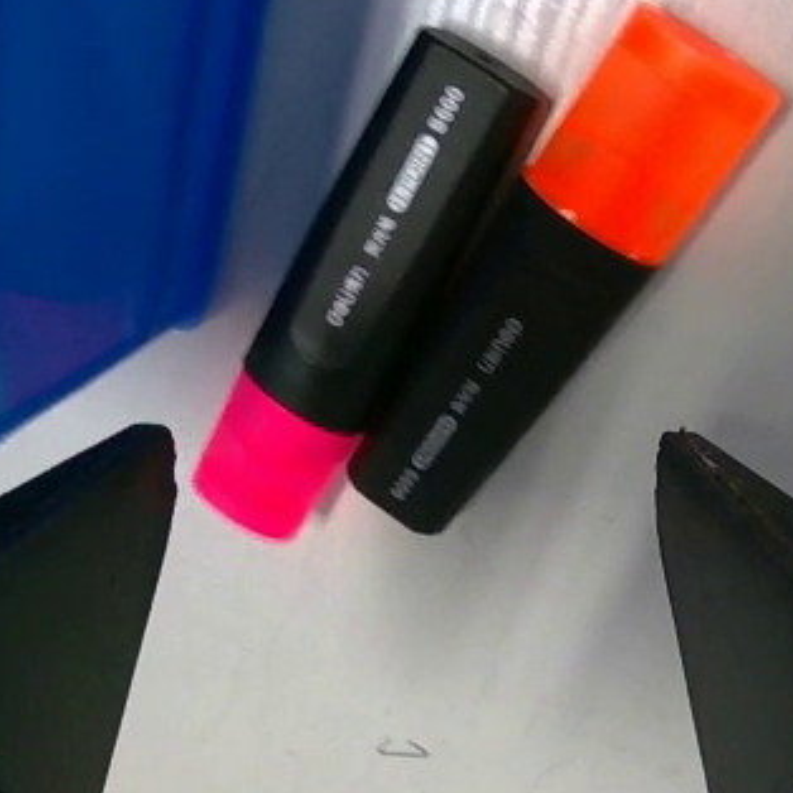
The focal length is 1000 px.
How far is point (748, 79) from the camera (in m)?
0.144
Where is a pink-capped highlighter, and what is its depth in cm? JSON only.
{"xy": [455, 122], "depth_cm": 16.1}
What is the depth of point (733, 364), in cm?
17.3
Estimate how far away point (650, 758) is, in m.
0.210
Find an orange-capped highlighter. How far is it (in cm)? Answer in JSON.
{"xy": [670, 114], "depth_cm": 14.6}
